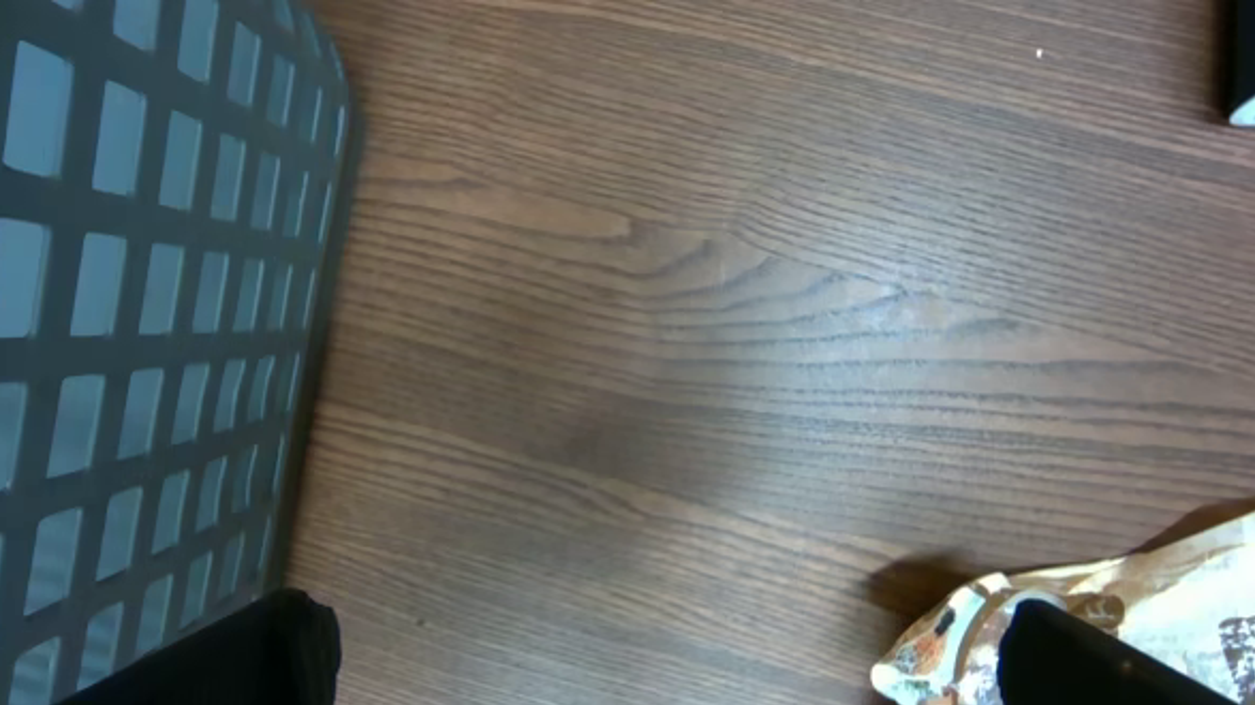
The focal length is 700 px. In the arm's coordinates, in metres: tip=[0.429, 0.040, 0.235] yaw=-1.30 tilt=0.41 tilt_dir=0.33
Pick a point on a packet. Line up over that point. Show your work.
Packet: at (1215, 601)
Where the gripper would land: (671, 432)
Offset right in the image ~ 0.240 m
Offset up in the image ~ -0.069 m
Image right, in the arm's axes = (cos(yaw), sin(yaw)) = (cos(-1.30), sin(-1.30)) = (0.267, -0.964)
Image up, in the arm's axes = (-sin(yaw), cos(yaw)) = (0.964, 0.267)
Move = offset right * image right + offset up * image up = 0.240 * (0.267, -0.964) + (-0.069) * (0.964, 0.267) = (-0.002, -0.250) m
New position = tip + move = (0.429, 0.040) + (-0.002, -0.250) = (0.427, -0.210) m
Length of the move = sqrt((-0.002)**2 + (-0.250)**2) = 0.250 m
Already lined up (within 0.02 m)? 0.250 >= 0.02, so no
